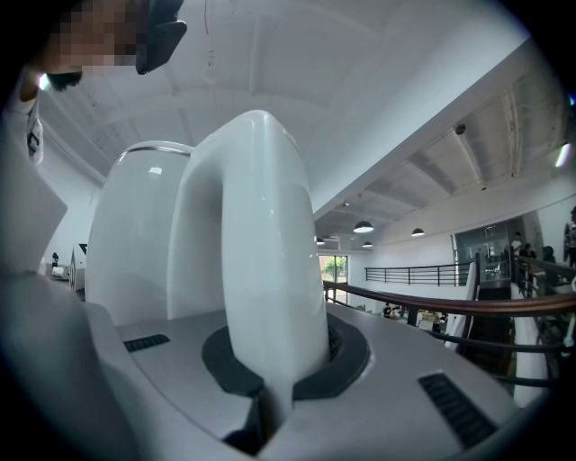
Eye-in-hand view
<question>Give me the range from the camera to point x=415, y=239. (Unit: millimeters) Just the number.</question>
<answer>5151</answer>
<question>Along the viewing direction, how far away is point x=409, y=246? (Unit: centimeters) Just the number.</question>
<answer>547.0</answer>
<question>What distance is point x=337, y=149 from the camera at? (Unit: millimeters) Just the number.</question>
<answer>1857</answer>
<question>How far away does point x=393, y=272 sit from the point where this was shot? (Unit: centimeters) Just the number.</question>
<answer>635.5</answer>
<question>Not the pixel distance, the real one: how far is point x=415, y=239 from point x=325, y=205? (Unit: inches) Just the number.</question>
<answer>246.6</answer>
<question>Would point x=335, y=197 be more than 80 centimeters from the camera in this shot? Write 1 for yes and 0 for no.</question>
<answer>1</answer>
